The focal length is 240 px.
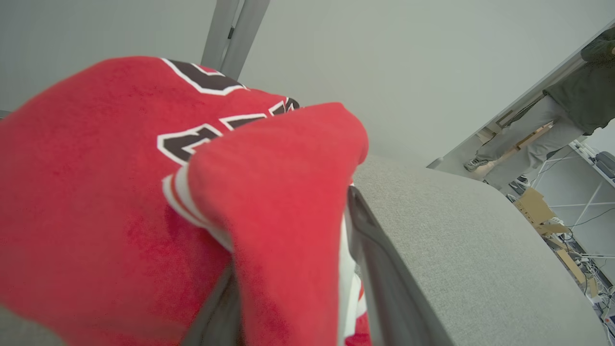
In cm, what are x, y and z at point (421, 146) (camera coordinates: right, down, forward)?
(44.4, -9.9, 91.3)

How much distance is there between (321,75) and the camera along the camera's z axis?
539 mm

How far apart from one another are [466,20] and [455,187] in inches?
15.31

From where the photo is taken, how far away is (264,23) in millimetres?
421

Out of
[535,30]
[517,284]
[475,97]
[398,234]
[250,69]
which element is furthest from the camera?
[475,97]

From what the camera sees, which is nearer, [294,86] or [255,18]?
[255,18]

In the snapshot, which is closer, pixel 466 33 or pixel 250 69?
pixel 250 69

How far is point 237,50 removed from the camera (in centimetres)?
44.5

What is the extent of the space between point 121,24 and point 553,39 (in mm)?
1088

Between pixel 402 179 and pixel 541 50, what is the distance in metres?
0.73

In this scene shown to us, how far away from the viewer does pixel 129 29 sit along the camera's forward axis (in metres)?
0.37

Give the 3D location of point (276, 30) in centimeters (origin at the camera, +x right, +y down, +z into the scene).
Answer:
(-5.6, -26.5, 43.7)

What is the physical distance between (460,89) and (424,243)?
63.4cm

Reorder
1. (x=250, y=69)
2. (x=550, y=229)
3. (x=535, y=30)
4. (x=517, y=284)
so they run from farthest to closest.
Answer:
1. (x=550, y=229)
2. (x=535, y=30)
3. (x=250, y=69)
4. (x=517, y=284)

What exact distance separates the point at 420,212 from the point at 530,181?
10.761 feet

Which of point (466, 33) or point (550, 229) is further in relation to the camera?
point (550, 229)

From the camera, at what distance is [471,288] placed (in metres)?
0.28

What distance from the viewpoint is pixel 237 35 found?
42.6 cm

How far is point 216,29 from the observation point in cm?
40.7

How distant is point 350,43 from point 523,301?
543mm

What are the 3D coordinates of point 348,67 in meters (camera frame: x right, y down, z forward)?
(0.095, -0.241, 0.543)

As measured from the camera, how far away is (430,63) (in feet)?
1.98

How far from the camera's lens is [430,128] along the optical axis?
831 millimetres
